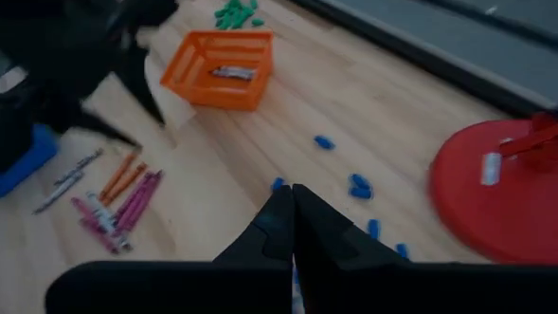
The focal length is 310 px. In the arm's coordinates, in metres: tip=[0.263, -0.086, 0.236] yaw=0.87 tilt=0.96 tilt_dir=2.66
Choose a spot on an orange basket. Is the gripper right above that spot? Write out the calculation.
Orange basket: at (212, 48)
Spot straight below the gripper: (344, 290)
Error right in the picture ≈ -0.155 m
Error up in the picture ≈ 0.357 m
Picture right, in the arm's axes = (cos(yaw), sin(yaw)) = (cos(0.87), sin(0.87)) = (0.645, 0.764)
Picture up, in the arm's axes = (-sin(yaw), cos(yaw)) = (-0.764, 0.645)
Move = error right × picture right + error up × picture up = -0.155 × (0.645, 0.764) + 0.357 × (-0.764, 0.645) = (-0.373, 0.112) m
New position = tip + move = (0.263, -0.086) + (-0.373, 0.112) = (-0.110, 0.026) m
Length of the move = √((-0.373)² + 0.112²) = 0.389 m
Lined up (within 0.02 m)? 0.389 ≥ 0.02, so no
